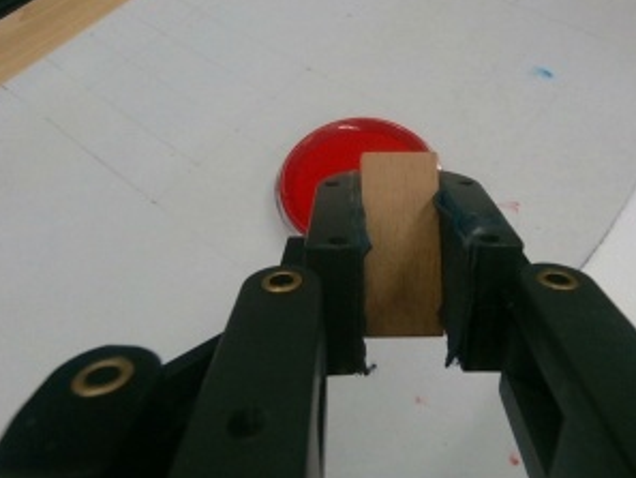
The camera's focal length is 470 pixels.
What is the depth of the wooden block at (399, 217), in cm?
10.1
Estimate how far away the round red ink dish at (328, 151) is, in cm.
24.0
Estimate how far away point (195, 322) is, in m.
0.21
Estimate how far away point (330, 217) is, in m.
0.09
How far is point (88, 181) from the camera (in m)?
0.25
